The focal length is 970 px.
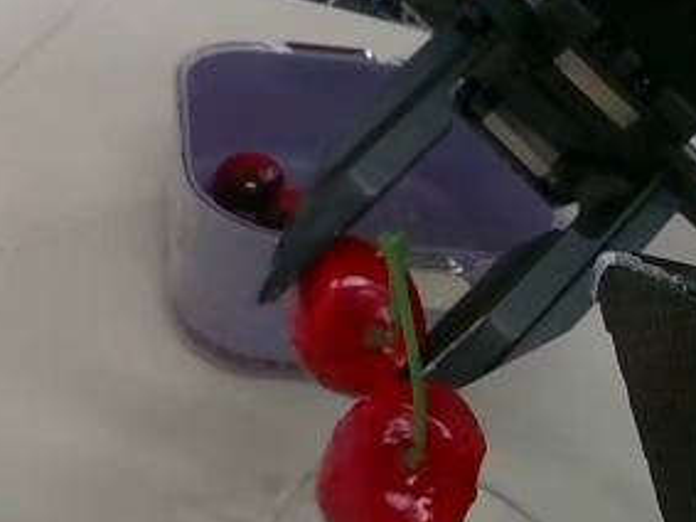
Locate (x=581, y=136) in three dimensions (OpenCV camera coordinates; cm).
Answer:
(4.4, -2.4, 19.2)

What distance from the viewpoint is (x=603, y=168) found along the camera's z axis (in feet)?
0.641

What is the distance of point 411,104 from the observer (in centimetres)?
19.2

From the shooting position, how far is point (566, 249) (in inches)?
7.75

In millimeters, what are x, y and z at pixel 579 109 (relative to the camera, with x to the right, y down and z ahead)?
(42, -28, 188)

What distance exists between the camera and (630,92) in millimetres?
182

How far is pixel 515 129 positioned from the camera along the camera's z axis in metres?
0.200

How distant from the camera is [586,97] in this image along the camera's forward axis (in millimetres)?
186

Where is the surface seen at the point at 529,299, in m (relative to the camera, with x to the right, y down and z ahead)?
(0.036, 0.007, 0.203)

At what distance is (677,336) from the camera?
0.307ft

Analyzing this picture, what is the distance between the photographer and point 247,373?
0.369 meters

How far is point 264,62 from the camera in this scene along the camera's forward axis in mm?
436
